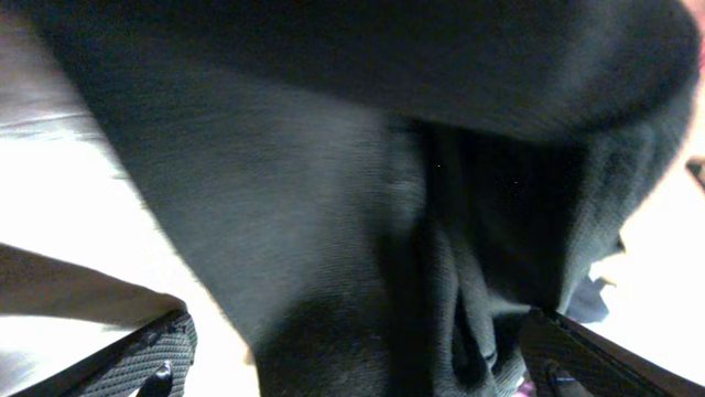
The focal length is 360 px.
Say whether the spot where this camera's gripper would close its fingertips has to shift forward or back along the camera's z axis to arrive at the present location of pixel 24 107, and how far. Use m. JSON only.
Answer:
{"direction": "back", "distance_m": 0.042}

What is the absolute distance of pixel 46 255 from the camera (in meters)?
0.065

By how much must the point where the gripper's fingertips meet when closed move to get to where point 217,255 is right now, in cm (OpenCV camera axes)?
(-3.4, -1.9, -0.4)

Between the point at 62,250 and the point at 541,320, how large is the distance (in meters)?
0.104

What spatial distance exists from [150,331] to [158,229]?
0.075ft

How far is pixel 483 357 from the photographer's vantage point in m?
0.125

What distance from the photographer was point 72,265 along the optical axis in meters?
0.069

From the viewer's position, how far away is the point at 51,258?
6.6cm

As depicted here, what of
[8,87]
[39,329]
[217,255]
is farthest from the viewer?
[217,255]

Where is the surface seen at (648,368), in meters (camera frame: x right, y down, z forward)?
(0.053, 0.030, 0.064)

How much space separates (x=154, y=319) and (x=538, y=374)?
0.312 ft

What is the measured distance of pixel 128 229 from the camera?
0.073m

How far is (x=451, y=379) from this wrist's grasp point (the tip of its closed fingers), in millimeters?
55

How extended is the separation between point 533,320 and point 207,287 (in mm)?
84

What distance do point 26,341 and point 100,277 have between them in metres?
0.018

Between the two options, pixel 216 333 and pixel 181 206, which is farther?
pixel 216 333

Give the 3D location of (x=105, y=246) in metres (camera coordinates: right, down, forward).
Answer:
(-0.050, 0.009, 0.072)

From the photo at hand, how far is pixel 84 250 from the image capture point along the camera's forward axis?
0.069 metres

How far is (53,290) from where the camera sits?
6.9cm

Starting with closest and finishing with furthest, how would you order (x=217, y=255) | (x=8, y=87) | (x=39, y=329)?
(x=8, y=87), (x=39, y=329), (x=217, y=255)

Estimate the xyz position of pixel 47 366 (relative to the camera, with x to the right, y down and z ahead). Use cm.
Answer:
(-6.6, 3.6, 7.6)

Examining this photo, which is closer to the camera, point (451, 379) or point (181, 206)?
point (181, 206)

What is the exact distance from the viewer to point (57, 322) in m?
0.073

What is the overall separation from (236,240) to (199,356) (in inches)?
1.68

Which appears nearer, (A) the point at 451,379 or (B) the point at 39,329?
(B) the point at 39,329

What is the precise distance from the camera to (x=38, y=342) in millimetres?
72

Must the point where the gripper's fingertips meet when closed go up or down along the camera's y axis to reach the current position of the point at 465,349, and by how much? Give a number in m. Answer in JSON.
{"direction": "down", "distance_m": 0.019}
